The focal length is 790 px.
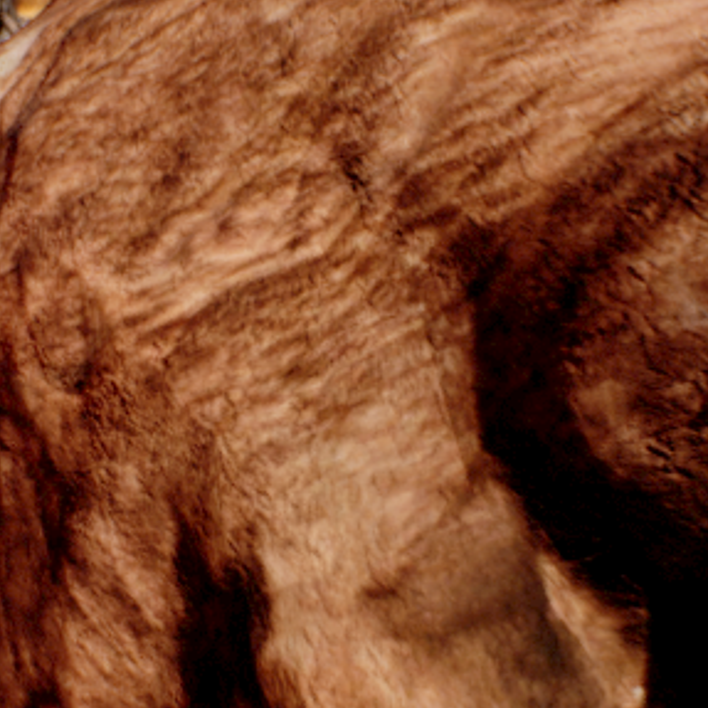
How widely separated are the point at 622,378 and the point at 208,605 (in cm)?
270

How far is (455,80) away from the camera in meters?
4.92

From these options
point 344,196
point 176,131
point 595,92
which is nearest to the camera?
point 595,92

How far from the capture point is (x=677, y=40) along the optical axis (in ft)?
16.3

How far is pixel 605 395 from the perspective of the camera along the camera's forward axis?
372cm

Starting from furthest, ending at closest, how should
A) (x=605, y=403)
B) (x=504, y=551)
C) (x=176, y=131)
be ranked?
(x=176, y=131)
(x=504, y=551)
(x=605, y=403)

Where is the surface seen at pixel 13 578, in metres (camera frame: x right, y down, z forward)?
(-2.72, 1.80, 5.96)

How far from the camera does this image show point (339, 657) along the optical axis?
388 centimetres

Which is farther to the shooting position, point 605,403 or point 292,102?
point 292,102

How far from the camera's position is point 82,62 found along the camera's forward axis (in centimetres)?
617

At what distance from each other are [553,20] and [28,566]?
5.22 m

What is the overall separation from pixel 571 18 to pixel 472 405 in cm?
251

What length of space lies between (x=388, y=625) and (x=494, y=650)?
0.53 m

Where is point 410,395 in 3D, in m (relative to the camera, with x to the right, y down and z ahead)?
(0.30, 0.25, 4.42)

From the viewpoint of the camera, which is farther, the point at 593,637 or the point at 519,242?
the point at 519,242

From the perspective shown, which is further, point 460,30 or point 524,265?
point 460,30

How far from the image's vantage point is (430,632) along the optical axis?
12.5 ft

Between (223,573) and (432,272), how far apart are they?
212cm

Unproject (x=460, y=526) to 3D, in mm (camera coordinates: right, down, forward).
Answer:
(537, 907, 4053)

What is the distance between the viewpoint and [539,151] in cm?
453

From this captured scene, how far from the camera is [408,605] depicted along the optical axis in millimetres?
3840

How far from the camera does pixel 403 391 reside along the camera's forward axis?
443 centimetres

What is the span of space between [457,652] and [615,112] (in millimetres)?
3005
